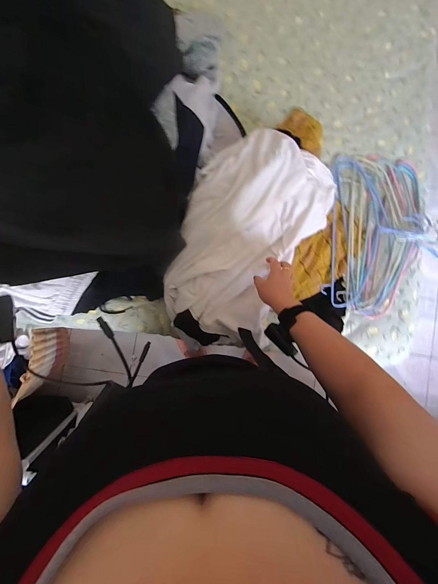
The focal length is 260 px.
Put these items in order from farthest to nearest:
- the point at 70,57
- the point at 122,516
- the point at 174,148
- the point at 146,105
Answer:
the point at 174,148 > the point at 146,105 > the point at 70,57 > the point at 122,516

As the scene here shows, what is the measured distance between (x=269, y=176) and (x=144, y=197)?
0.297 m

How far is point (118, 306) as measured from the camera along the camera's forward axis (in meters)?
0.696

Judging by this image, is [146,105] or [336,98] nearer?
[146,105]

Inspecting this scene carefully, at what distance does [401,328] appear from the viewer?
75.5cm

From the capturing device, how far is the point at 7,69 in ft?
1.040

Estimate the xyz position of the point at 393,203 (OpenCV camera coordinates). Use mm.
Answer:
(507, -261, 739)

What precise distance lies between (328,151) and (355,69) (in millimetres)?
327

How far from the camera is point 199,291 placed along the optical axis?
2.018 feet

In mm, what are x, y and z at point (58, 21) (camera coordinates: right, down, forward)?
(-212, -358, 316)

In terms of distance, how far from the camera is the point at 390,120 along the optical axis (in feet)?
2.526

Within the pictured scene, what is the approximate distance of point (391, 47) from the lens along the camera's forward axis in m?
0.759

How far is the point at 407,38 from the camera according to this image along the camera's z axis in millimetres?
774

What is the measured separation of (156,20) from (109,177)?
0.301 meters

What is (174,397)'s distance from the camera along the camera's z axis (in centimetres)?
49.3

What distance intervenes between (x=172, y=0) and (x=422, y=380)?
1.860m

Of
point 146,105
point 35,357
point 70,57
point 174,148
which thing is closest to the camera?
point 70,57

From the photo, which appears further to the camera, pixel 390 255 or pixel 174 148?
pixel 390 255

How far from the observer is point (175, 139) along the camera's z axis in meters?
0.518

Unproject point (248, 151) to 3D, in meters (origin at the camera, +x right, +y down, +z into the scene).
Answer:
(0.073, -0.349, 0.615)

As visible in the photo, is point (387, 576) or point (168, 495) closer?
point (387, 576)

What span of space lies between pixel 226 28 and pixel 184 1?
0.152 meters

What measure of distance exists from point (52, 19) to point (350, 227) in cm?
75.0
